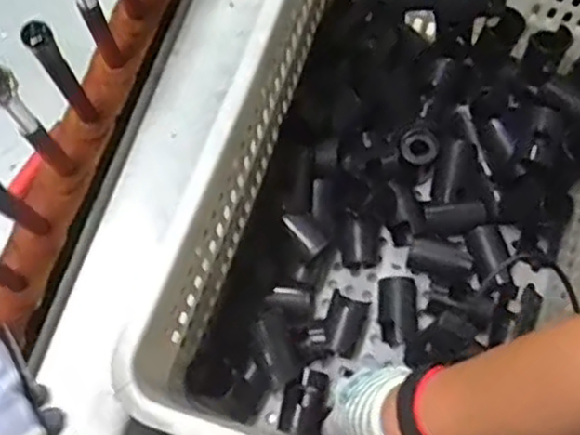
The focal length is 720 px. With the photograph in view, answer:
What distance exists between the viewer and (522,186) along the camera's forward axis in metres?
0.78

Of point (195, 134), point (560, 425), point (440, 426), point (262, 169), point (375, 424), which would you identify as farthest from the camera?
point (262, 169)

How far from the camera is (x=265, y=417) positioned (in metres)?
0.76

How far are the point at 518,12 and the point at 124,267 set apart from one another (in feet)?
1.63

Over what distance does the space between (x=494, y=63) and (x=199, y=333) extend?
0.45 metres

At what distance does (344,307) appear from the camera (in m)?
0.76

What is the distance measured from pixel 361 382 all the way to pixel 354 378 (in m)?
0.02

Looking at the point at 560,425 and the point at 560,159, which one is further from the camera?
the point at 560,159

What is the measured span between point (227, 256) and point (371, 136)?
0.715ft

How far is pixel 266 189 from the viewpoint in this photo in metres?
0.73

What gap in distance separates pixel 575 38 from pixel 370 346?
0.40m

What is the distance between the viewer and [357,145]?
77.0 cm

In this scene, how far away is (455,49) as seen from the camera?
81.7 centimetres

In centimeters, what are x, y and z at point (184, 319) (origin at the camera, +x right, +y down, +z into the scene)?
(-8.8, 8.5, 60.0)

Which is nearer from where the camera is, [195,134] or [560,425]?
[560,425]

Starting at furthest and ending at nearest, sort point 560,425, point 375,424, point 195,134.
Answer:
point 195,134 → point 375,424 → point 560,425

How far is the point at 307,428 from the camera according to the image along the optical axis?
0.72 meters

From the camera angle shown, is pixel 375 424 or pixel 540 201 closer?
pixel 375 424

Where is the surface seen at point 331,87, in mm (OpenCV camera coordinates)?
(43, -136, 755)

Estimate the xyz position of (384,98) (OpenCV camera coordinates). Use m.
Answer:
(0.104, -0.132, 0.793)

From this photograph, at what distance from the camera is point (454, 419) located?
0.51m

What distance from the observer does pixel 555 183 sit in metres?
0.73

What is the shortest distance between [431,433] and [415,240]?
284 millimetres
